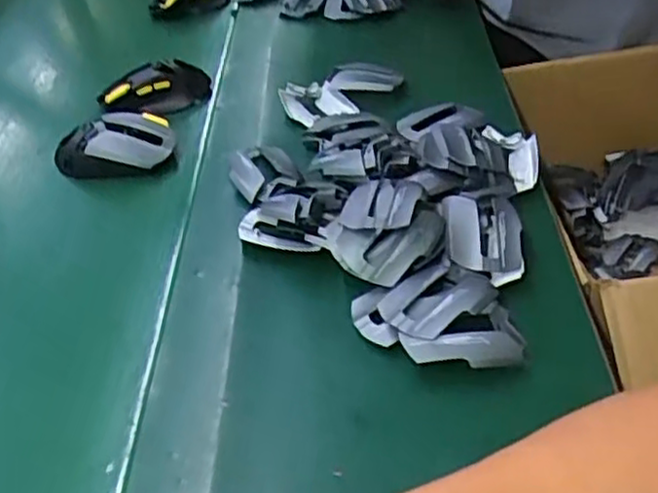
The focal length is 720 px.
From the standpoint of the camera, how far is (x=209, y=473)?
0.427m

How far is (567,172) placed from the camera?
90.7 centimetres

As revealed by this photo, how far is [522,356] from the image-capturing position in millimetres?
470

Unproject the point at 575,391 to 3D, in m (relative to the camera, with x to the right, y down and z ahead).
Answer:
(0.158, 0.093, 0.463)

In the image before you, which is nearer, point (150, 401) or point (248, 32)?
point (150, 401)

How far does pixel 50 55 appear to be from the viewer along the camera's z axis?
4.883 ft

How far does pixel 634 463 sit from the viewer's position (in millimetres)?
343

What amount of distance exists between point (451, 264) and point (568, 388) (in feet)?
0.386

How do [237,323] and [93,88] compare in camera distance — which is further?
[93,88]

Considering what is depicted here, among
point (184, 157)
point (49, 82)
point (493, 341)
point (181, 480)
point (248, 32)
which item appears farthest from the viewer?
point (49, 82)

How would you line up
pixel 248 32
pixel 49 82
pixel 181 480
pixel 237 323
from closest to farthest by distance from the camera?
pixel 181 480 < pixel 237 323 < pixel 248 32 < pixel 49 82

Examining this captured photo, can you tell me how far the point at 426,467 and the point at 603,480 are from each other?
11.1 cm

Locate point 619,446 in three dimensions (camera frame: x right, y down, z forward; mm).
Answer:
(141, 98, 351)

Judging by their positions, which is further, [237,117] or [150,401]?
[237,117]

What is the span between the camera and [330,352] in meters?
0.492

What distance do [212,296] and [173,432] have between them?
11.9 centimetres

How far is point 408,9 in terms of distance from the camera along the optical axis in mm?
882

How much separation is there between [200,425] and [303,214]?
170 mm

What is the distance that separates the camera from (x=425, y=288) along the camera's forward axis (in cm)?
49.5

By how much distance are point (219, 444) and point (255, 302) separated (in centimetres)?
12.0

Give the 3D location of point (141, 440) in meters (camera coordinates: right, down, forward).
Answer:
(-0.115, 0.120, 0.446)

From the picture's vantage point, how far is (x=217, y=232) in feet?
1.914
